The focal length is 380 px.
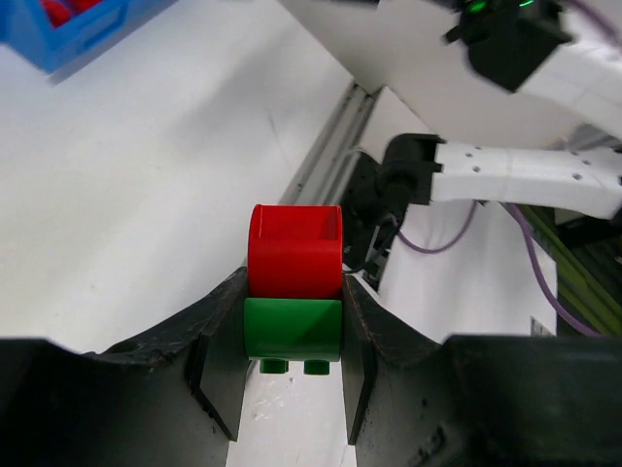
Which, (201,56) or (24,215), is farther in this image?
(201,56)

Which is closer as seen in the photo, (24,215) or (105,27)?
(24,215)

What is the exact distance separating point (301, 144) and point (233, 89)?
4.74 inches

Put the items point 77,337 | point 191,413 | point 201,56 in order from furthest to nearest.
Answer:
point 201,56
point 77,337
point 191,413

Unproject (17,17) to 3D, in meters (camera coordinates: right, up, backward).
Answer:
(-0.255, 0.190, -0.329)

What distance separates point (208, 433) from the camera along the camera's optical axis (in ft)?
0.278

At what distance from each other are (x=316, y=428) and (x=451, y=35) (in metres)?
0.408

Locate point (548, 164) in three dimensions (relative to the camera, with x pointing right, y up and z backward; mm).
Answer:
(258, 78, -411)

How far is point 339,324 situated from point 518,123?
2.338 feet

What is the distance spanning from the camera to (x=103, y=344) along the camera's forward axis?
0.335 m

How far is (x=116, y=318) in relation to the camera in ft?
1.139

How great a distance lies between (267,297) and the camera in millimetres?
133

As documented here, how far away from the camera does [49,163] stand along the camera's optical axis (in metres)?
0.356

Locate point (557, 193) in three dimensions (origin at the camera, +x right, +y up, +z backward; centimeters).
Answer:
(26.8, 4.8, -41.2)

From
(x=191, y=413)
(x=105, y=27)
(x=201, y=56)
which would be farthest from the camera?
(x=201, y=56)

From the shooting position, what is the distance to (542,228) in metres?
3.145

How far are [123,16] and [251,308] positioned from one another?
1.415ft

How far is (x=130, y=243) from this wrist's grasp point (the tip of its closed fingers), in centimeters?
28.5

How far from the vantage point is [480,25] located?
0.290m

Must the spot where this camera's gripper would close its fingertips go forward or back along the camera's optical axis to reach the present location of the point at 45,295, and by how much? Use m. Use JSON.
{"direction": "forward", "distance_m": 0.172}

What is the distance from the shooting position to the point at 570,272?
3.183 meters

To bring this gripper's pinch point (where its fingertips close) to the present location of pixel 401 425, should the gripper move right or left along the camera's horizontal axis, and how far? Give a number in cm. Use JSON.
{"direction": "right", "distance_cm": 2.0}

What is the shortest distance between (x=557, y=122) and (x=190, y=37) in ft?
2.017

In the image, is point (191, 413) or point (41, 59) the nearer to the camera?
point (191, 413)

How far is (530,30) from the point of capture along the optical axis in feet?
0.928

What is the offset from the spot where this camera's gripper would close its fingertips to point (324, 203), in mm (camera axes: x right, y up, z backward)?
(25, 65, -407)

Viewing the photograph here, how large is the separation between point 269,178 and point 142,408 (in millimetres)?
462
